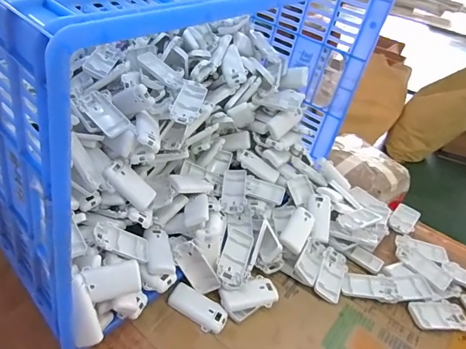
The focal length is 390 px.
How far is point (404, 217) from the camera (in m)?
0.839
